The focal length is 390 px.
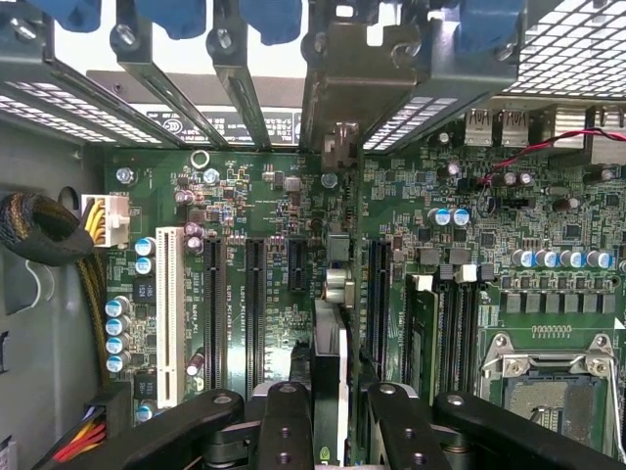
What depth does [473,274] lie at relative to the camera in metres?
0.181

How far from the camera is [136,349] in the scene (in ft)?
0.629

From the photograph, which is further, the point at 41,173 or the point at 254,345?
the point at 254,345

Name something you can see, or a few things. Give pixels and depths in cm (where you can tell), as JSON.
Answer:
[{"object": "metal bracket", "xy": [337, 89], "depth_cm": 9.0}, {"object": "CPU socket", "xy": [549, 393], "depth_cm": 20.4}, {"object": "gpu", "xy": [331, 333]}, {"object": "green motherboard", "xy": [255, 294], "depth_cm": 19.3}]

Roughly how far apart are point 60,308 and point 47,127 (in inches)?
3.00

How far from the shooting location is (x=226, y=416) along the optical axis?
0.305ft

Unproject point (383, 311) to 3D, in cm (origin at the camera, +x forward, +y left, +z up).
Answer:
(19.4, -3.6, -3.6)

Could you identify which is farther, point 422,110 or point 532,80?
point 532,80

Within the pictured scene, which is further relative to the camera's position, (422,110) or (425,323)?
(425,323)

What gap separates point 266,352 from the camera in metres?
0.196

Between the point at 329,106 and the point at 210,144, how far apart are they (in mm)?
90

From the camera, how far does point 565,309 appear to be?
0.642 feet

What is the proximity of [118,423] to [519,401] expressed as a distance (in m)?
0.203

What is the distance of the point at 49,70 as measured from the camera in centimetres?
8.5

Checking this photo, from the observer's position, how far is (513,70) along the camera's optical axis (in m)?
0.085

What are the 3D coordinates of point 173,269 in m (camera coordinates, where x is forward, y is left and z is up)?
(0.181, 0.065, -0.014)

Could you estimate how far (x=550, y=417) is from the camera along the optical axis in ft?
0.672

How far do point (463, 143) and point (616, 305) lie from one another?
0.125 meters
